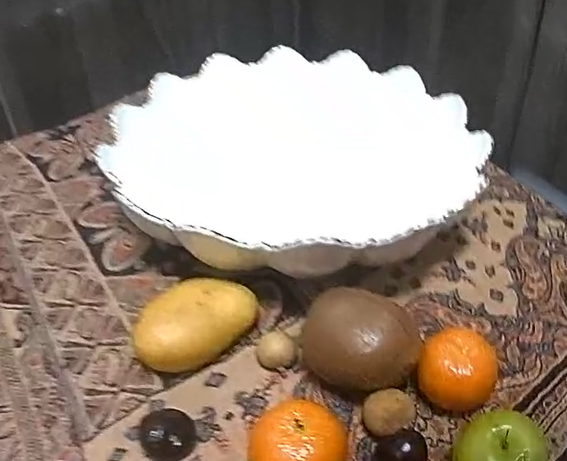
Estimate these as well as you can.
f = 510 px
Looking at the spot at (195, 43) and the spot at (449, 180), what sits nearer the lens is the spot at (449, 180).
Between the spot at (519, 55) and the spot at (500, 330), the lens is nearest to the spot at (500, 330).
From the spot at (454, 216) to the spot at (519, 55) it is 28.9 cm.
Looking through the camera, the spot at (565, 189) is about 49.5 cm away.
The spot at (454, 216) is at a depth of 30.0 cm.
